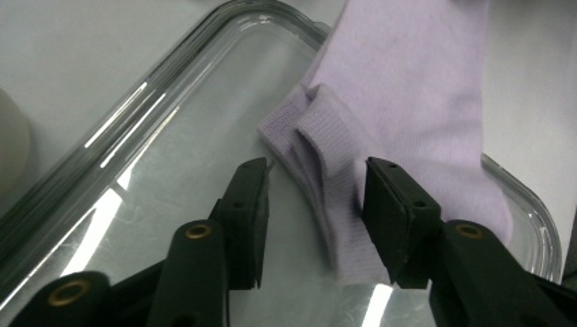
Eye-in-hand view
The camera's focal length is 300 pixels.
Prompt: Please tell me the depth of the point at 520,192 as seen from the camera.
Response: 6.1 inches

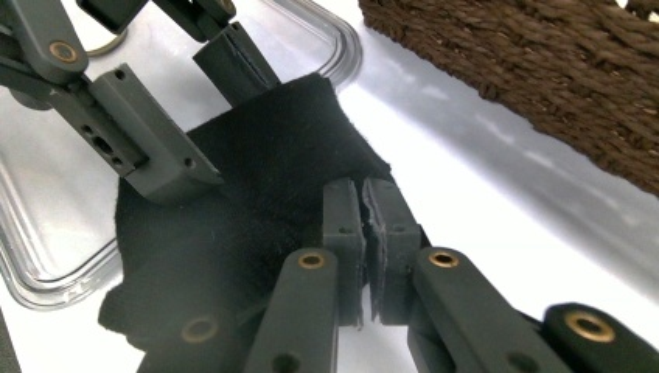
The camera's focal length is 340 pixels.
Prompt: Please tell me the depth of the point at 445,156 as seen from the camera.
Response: 5.8 inches

